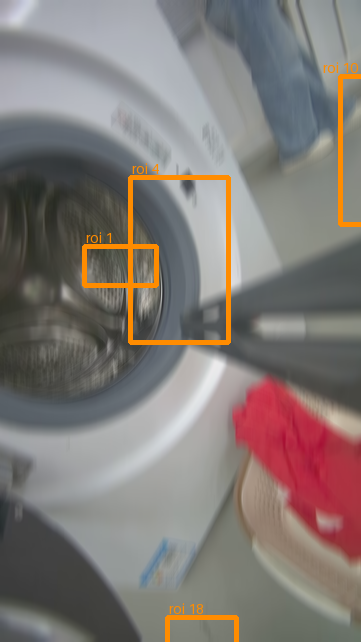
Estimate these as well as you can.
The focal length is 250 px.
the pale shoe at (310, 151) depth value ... 126.4 cm.
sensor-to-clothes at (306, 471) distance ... 37.1 cm.
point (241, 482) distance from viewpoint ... 37.1 cm.
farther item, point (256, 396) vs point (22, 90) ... Point (256, 396).
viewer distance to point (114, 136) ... 28.4 cm.
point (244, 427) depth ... 39.3 cm.
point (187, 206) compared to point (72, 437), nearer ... Point (72, 437).
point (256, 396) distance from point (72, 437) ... 28.6 cm.
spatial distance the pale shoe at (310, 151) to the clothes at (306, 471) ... 153.4 cm.
